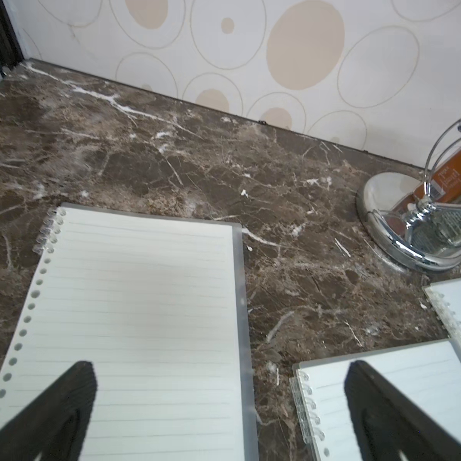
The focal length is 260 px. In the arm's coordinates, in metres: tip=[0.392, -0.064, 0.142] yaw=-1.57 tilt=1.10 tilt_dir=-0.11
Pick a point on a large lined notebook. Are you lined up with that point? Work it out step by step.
Large lined notebook: at (134, 304)
Where the gripper would land if lowered straight down: (181, 403)
Error right in the image ≈ -0.047 m
Error up in the image ≈ 0.070 m
Image right, in the arm's axes = (cos(yaw), sin(yaw)) = (cos(-1.57), sin(-1.57)) = (0.001, -1.000)
Image up, in the arm's axes = (-sin(yaw), cos(yaw)) = (1.000, 0.001)
Move = error right × image right + error up × image up = -0.047 × (0.001, -1.000) + 0.070 × (1.000, 0.001) = (0.070, 0.047) m
New position = tip + move = (0.392, -0.064) + (0.070, 0.047) = (0.462, -0.017) m
Length of the move = √(0.070² + 0.047²) = 0.084 m
Lined up (within 0.02 m)? 0.084 ≥ 0.02, so no
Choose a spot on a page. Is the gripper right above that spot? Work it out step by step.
Page: at (423, 370)
Where the gripper would land if lowered straight down: (181, 403)
Error right in the image ≈ 0.230 m
Error up in the image ≈ 0.027 m
Image right, in the arm's axes = (cos(yaw), sin(yaw)) = (cos(-1.57), sin(-1.57)) = (0.001, -1.000)
Image up, in the arm's axes = (-sin(yaw), cos(yaw)) = (1.000, 0.001)
Move = error right × image right + error up × image up = 0.230 × (0.001, -1.000) + 0.027 × (1.000, 0.001) = (0.027, -0.230) m
New position = tip + move = (0.392, -0.064) + (0.027, -0.230) = (0.419, -0.294) m
Length of the move = √(0.027² + (-0.230)²) = 0.232 m
Lined up (within 0.02 m)? 0.232 ≥ 0.02, so no
